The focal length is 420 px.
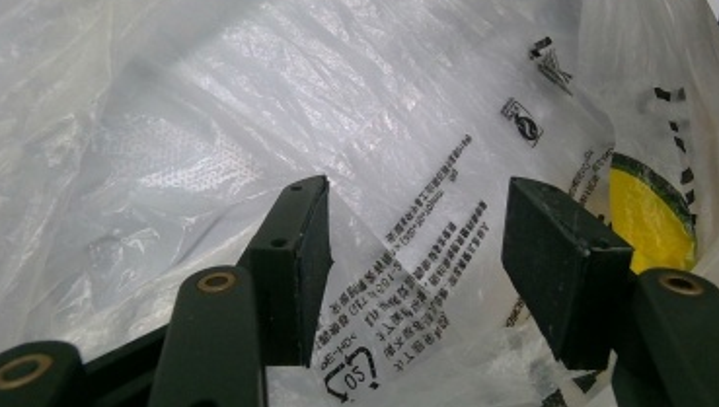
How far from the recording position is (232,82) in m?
0.133

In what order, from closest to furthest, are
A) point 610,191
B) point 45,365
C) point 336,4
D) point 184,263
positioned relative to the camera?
1. point 45,365
2. point 184,263
3. point 336,4
4. point 610,191

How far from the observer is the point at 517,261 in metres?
0.095

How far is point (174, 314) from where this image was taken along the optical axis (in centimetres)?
6.2

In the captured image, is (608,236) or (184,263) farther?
(184,263)

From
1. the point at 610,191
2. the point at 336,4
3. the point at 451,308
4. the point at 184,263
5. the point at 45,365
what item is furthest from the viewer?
the point at 610,191

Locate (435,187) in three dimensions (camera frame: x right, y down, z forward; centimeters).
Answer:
(2.7, -0.6, 15.2)

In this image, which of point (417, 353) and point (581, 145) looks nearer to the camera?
point (417, 353)

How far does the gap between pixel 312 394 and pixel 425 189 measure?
7.6cm

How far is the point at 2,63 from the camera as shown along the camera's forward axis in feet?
0.357

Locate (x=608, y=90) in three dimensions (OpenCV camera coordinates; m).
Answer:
(0.123, -0.056, 0.204)

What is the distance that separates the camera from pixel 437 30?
0.584 feet

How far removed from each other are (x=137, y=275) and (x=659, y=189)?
0.194 meters

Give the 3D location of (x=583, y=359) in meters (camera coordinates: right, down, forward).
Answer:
(0.041, 0.028, 0.075)

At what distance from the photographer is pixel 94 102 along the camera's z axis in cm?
11.4

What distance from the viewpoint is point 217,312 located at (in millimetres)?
63

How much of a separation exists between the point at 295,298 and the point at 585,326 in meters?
0.051

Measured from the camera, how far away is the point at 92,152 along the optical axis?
4.34 inches

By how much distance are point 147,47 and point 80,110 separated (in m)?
0.027

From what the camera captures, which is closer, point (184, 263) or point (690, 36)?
point (184, 263)

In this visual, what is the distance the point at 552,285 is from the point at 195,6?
13.1cm

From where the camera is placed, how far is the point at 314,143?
13.8 cm

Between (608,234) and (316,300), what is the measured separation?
5.7 cm
